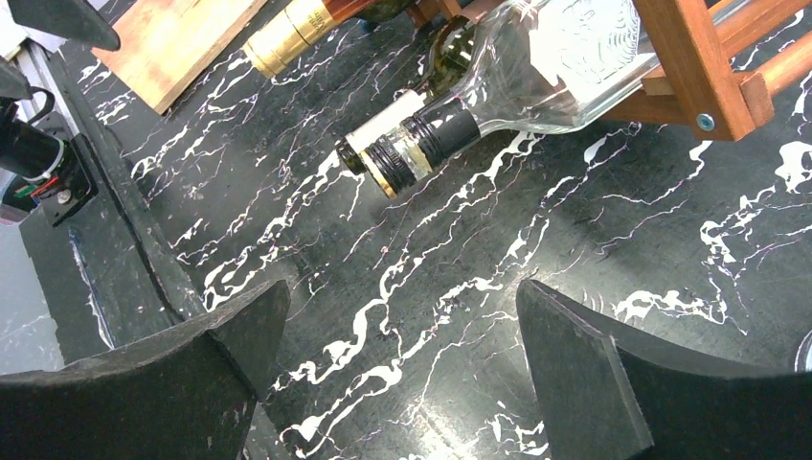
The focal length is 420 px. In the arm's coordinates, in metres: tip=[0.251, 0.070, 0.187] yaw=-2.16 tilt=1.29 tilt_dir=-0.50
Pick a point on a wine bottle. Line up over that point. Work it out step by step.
Wine bottle: pixel (565, 57)
Where the gripper would land: (471, 350)
Error right in the picture ≈ 0.072 m
Error up in the picture ≈ 0.096 m
Picture right, in the arm's axes = (cos(yaw), sin(yaw)) = (cos(-2.16), sin(-2.16)) = (-0.556, -0.831)
Picture up, in the arm's axes = (-sin(yaw), cos(yaw)) = (0.831, -0.556)
Move = error right × picture right + error up × picture up = 0.072 × (-0.556, -0.831) + 0.096 × (0.831, -0.556) = (0.040, -0.113) m
Target = tip + move = (0.251, 0.070) + (0.040, -0.113) = (0.291, -0.043) m
Length of the move = √(0.040² + (-0.113)²) = 0.120 m
Lined up before the move (within 0.02 m)? 0.120 ≥ 0.02, so no
